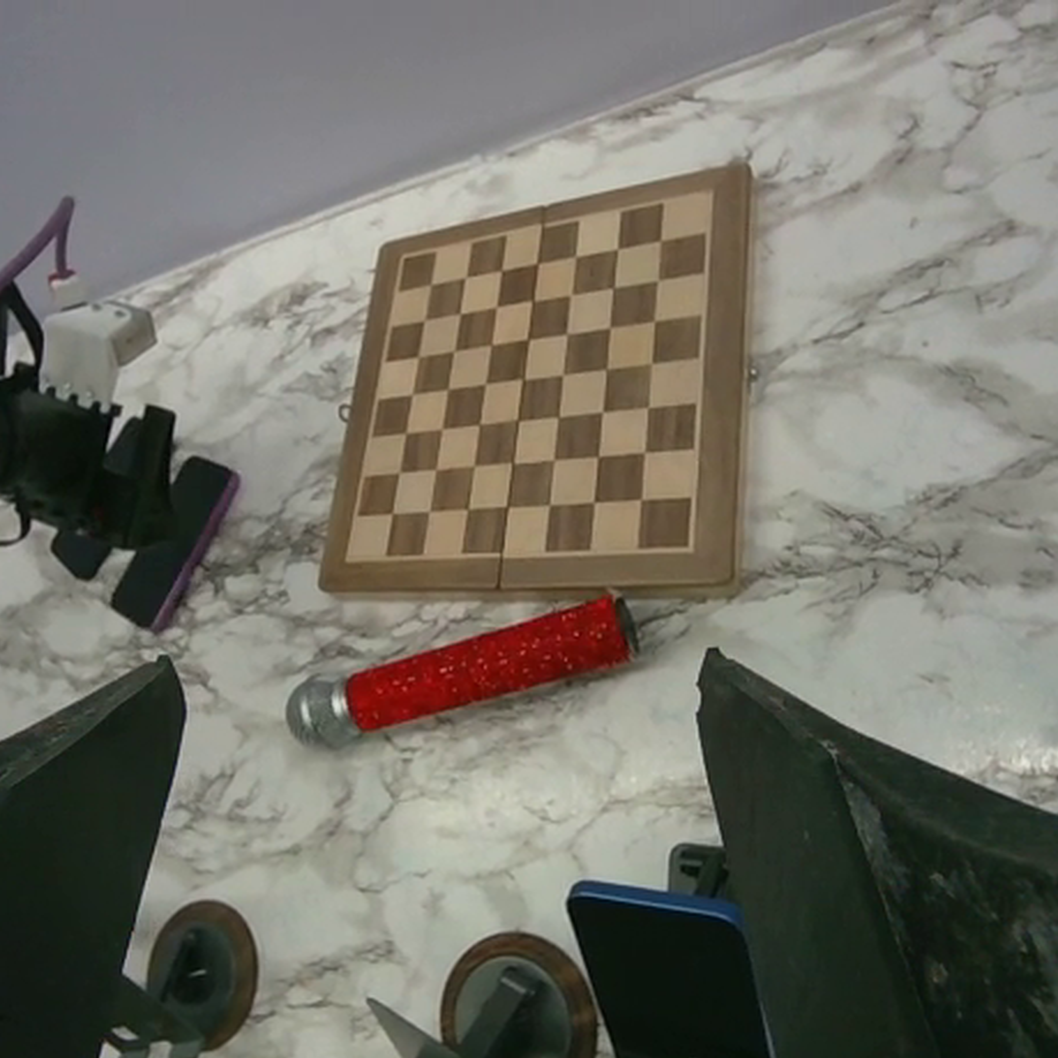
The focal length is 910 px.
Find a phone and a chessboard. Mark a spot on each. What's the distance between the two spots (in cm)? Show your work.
Phone: pixel (153, 586), depth ≈ 73.6 cm
Chessboard: pixel (547, 420), depth ≈ 59.3 cm
Offset across the image ≈ 32.9 cm
Depth offset = 73.6 − 59.3 = 14.3 cm
Straight-line distance = √(offset across the image² + depth offset²) = √(32.9² + 14.3²) = 35.9 cm
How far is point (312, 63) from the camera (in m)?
0.67
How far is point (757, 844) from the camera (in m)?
0.12
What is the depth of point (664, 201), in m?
0.61
